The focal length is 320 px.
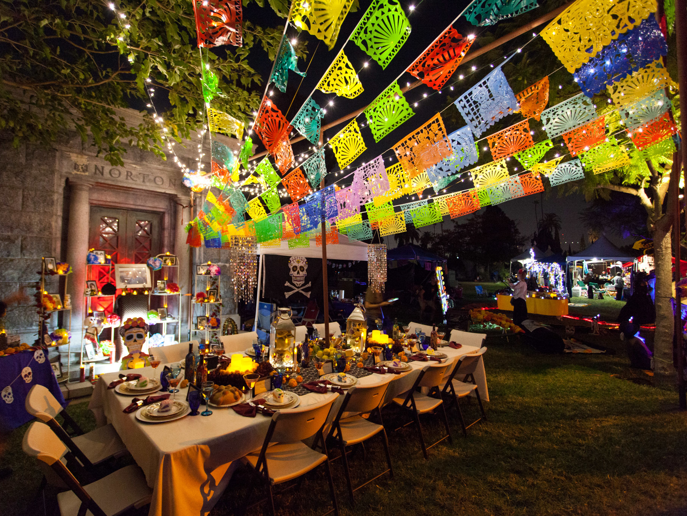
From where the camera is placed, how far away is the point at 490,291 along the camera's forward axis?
80.1 feet

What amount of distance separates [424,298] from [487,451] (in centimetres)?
624

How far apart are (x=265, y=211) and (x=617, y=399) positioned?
5.65m

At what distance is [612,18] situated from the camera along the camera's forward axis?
1.80m

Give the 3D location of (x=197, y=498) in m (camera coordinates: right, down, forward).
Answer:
(-0.83, 1.35, 1.78)

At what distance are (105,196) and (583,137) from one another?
284 inches

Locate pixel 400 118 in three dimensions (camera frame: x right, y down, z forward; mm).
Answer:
(433, -1065, 2469)

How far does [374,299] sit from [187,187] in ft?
14.9

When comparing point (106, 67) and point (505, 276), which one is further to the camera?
point (505, 276)

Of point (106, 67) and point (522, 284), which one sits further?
point (522, 284)

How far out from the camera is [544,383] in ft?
16.0

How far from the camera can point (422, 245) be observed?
30.9 metres

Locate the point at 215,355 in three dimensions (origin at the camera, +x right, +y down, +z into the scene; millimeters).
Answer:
(-1234, 937, 3031)

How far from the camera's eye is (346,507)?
2.36 metres

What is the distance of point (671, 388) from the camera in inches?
183

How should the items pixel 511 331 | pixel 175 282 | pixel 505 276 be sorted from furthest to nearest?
pixel 505 276, pixel 511 331, pixel 175 282

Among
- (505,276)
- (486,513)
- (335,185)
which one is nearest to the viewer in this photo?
(486,513)

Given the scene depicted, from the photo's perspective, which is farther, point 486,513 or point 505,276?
point 505,276

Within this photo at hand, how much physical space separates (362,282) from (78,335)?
1087 cm

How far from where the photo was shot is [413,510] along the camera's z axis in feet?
7.72

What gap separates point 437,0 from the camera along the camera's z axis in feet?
6.31

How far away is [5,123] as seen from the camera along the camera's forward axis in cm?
327

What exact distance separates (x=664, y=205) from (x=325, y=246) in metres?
8.35
